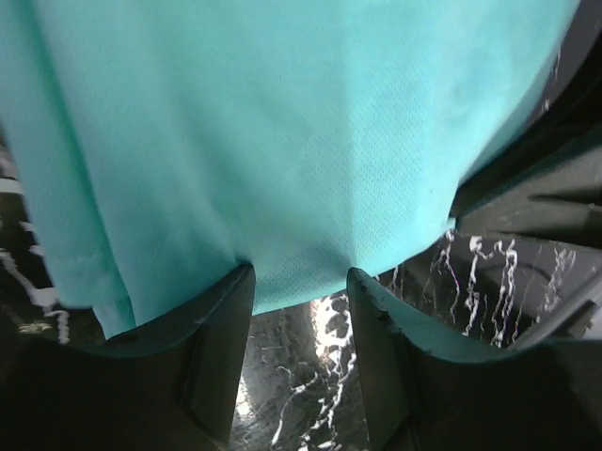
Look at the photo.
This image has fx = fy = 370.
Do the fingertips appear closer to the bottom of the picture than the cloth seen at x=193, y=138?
yes
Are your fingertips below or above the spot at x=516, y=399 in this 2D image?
above
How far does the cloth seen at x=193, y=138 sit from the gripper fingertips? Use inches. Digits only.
2.7
